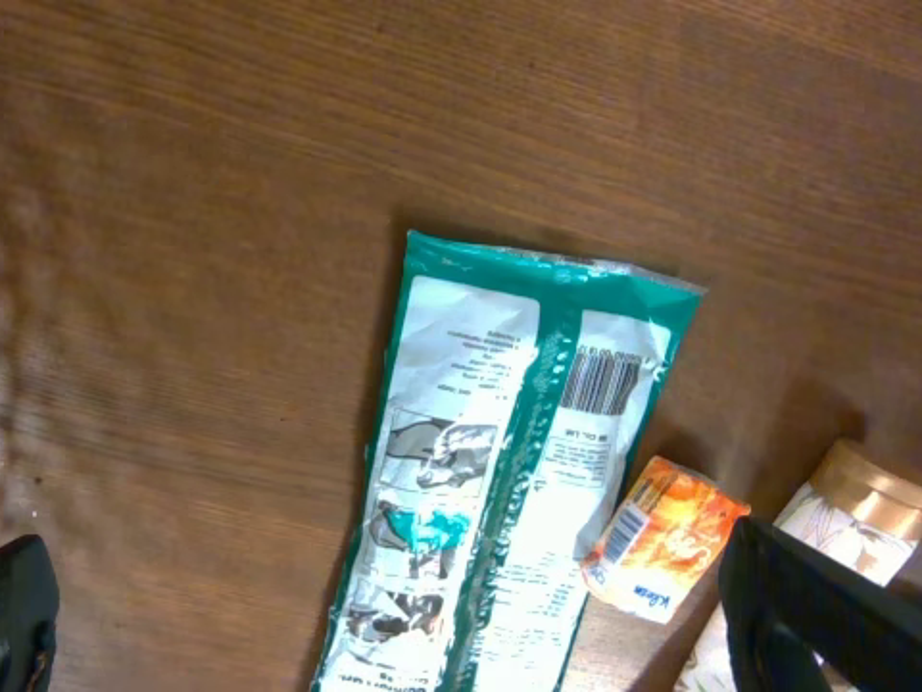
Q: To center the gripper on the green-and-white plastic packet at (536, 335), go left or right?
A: Right.
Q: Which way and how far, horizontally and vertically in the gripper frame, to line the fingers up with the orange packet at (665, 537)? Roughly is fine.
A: Right by 14cm, down by 14cm.
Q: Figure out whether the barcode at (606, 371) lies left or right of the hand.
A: Right.
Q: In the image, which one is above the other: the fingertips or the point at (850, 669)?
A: The fingertips.
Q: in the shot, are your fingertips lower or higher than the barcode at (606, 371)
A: Lower.
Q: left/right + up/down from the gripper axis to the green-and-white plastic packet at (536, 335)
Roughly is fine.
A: Right by 7cm, down by 5cm.
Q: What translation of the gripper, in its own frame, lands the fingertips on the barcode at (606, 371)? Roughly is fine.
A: Right by 11cm, down by 6cm, forward by 19cm.
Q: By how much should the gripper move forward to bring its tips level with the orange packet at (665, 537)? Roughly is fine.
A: Around 16cm.
